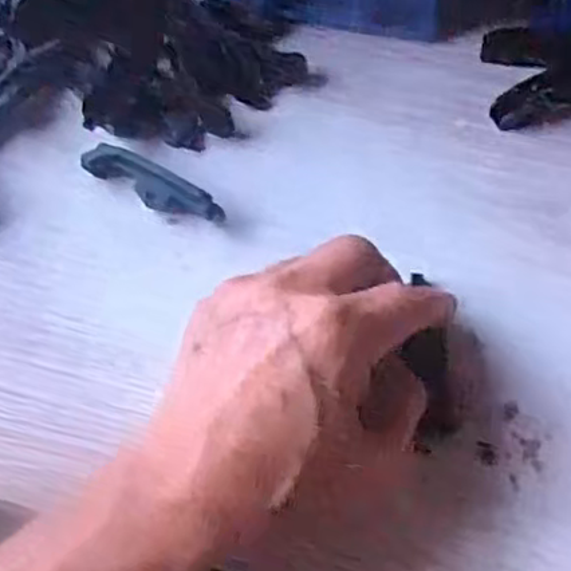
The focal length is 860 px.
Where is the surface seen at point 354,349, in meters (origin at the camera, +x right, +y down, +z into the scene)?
(0.024, 0.022, 0.301)

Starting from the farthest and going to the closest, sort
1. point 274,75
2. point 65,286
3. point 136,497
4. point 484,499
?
1. point 274,75
2. point 65,286
3. point 484,499
4. point 136,497

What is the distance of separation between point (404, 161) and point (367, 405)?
0.16 metres

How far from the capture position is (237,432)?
29.3 centimetres

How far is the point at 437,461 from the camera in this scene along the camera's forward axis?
35.2 centimetres

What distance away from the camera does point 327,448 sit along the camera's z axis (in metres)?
0.30

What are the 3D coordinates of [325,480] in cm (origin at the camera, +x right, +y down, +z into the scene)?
(1.3, 6.7, 30.0)

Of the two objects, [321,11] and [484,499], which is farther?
[321,11]

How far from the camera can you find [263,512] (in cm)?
29.3

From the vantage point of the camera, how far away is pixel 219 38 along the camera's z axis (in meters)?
0.44

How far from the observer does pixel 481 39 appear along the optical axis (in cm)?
44.1

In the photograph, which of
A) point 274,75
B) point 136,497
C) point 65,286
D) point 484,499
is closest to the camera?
point 136,497

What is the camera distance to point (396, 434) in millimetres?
324

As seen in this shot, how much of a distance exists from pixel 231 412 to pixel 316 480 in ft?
0.12

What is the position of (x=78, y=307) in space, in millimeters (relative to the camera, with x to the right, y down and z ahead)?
(-97, 10, 396)

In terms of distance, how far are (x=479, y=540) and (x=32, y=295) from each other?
22.0 centimetres

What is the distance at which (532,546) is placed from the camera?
34.1cm

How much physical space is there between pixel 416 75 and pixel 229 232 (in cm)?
13.0

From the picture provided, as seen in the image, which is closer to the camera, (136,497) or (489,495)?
(136,497)

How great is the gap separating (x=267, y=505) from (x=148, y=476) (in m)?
0.04

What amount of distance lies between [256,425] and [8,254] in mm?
173

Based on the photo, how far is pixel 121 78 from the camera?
16.92 inches

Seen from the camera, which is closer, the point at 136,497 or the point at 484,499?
the point at 136,497
